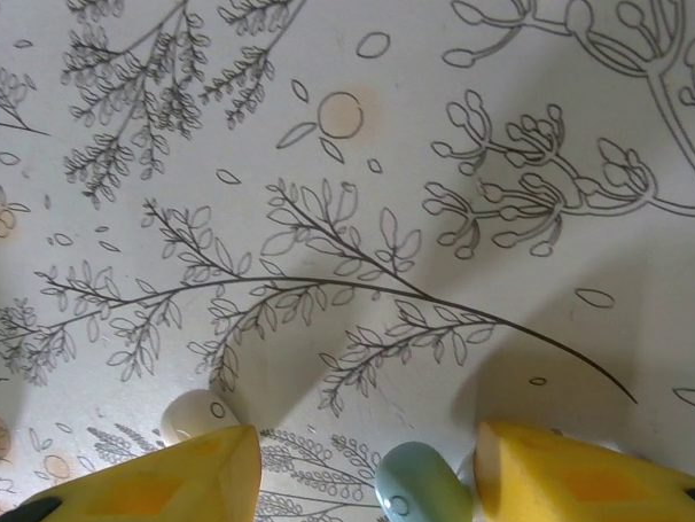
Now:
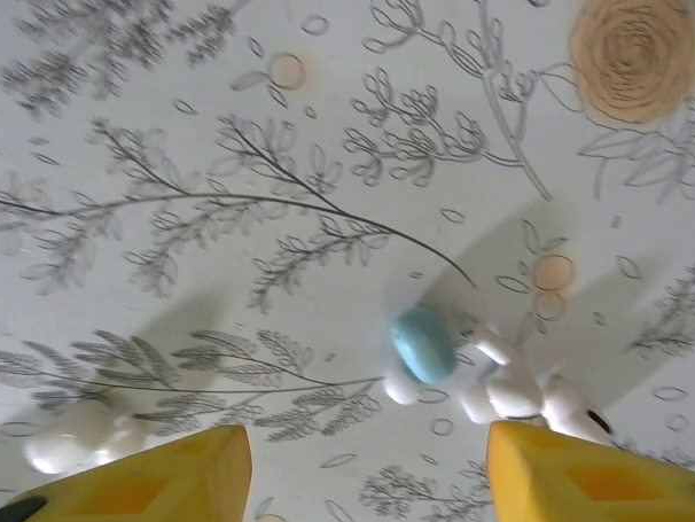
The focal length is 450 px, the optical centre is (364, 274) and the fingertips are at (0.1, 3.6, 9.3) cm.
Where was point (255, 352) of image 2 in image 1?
[329, 459]
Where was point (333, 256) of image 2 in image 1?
[416, 351]
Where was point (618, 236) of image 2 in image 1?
out of view
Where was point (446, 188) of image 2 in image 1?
[583, 257]
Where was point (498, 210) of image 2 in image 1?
[678, 288]
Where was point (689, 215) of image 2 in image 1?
out of view
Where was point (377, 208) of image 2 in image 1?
[476, 289]
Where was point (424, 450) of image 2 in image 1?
out of view
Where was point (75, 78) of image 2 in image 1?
[122, 159]
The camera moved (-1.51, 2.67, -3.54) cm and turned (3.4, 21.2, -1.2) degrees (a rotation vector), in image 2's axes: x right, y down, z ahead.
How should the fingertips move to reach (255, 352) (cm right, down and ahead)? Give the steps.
Match in image 1: (329, 459)
Lens distortion: small
With the camera's turn undone = (329, 459) rotated by (-3.4, -21.2, 1.2) degrees = (139, 511)
Disparity in y = 511 - 352 = 159 px
Pixels from centre = 511 - 274 = 237 px
Depth = (focal length · move down - pixels from centre · move ahead) / disparity = (450 · 2.67 - 237 · (-3.54)) / 159 = (1201.5 - (-838.98)) / 159 = 2040.48 / 159 = 12.8 cm
Right of the camera = (x - centre x) · depth / focal length = (255 - 364) · 12.8 / 450 = -3.1 cm
Down from the camera = (y - centre y) · depth / focal length = (352 - 274) · 12.8 / 450 = 2.2 cm
Offset = (right, down, depth) - fingertips = (-3.1, 2.2, 12.8) - (0.1, 3.6, 9.3) = (-3.2, -1.4, 3.5) cm
If I closed now, would that point be between the fingertips? no
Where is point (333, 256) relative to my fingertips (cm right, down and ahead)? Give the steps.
Match in image 1: (416, 351)
Lens distortion: small
With the camera's turn undone = (416, 351) rotated by (-3.4, -21.2, 1.2) degrees = (244, 381)
Disparity in y = 381 - 256 = 125 px
Pixels from centre = 381 - 274 = 107 px
Depth = (focal length · move down - pixels from centre · move ahead) / disparity = (450 · 2.67 - 107 · (-3.54)) / 125 = (1201.5 - (-378.78)) / 125 = 1580.28 / 125 = 12.6 cm
Right of the camera = (x - centre x) · depth / focal length = (333 - 364) · 12.6 / 450 = -0.9 cm
Down from the camera = (y - centre y) · depth / focal length = (256 - 274) · 12.6 / 450 = -0.5 cm
Offset = (right, down, depth) - fingertips = (-0.9, -0.5, 12.6) - (0.1, 3.6, 9.3) = (-1.0, -4.1, 3.3) cm
If I closed now, would that point be between the fingertips? no
